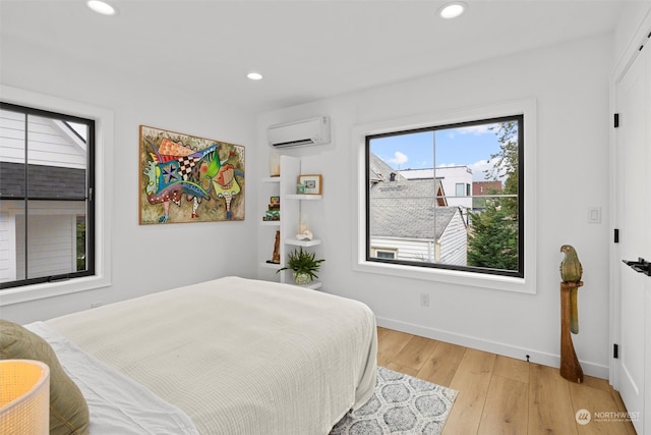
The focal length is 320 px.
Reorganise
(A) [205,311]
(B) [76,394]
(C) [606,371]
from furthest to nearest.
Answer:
(C) [606,371] → (A) [205,311] → (B) [76,394]

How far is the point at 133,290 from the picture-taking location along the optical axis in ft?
9.70

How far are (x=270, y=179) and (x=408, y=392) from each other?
2.53m

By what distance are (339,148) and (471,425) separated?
265 cm

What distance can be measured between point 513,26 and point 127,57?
290cm

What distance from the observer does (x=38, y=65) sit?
7.90 feet

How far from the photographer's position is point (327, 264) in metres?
3.63

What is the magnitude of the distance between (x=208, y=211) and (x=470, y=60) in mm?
2940

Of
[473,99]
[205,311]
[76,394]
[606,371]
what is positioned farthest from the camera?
[473,99]

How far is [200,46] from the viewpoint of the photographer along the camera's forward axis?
244cm

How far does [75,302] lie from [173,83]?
7.00 feet

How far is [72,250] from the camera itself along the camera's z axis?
274 cm

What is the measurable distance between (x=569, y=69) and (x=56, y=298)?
4281 millimetres

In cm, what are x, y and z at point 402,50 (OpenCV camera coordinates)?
(60, -130, 250)

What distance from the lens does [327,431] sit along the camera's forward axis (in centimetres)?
147

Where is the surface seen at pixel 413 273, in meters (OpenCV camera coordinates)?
(0.85, 0.54, 3.09)

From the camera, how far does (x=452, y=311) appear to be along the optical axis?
2.91 meters

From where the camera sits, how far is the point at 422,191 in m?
3.23

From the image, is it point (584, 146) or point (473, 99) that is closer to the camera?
point (584, 146)

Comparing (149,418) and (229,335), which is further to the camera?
(229,335)

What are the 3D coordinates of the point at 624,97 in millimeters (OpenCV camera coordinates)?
(1870, -752, 2012)

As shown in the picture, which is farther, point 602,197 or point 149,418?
point 602,197

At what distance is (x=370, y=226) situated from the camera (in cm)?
354
